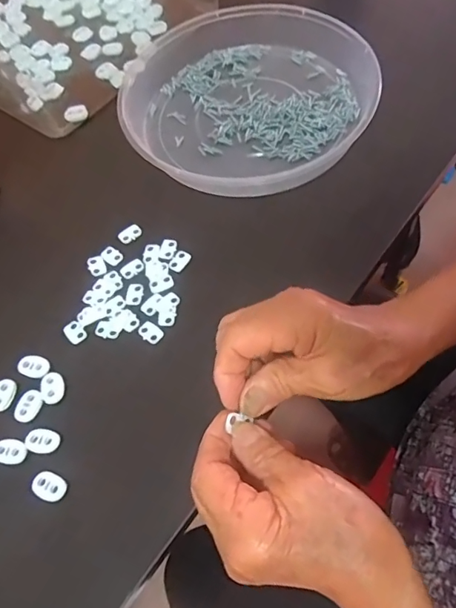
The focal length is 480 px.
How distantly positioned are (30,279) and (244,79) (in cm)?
28.8

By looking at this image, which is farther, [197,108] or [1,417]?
[197,108]

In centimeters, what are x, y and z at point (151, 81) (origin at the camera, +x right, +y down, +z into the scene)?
(-7.7, -23.0, 50.9)

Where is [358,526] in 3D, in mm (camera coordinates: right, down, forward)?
(61, 103, 219)

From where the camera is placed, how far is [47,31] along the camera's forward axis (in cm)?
58.5

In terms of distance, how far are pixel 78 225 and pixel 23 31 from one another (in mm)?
323

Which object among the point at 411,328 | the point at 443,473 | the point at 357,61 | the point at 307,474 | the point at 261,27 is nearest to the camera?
the point at 307,474

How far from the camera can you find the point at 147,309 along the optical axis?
0.381m

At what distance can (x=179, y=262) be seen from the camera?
398 mm

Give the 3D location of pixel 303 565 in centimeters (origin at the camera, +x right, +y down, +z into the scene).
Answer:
(3.4, 11.6, 21.1)

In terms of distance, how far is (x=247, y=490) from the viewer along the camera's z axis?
22.9cm

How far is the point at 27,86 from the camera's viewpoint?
1.777 ft

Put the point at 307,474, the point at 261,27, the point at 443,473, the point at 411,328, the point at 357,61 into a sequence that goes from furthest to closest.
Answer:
the point at 261,27 > the point at 357,61 > the point at 443,473 > the point at 411,328 > the point at 307,474

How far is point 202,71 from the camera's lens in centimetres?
50.8

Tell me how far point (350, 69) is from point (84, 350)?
360 millimetres

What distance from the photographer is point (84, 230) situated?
441 millimetres

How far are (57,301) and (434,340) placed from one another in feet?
0.952

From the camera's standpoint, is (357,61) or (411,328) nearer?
(411,328)

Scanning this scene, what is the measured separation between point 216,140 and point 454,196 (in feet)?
3.671

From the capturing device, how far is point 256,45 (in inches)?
20.10

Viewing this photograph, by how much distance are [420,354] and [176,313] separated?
18.8cm

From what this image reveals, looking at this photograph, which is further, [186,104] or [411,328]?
[186,104]

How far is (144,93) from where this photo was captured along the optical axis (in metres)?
0.499
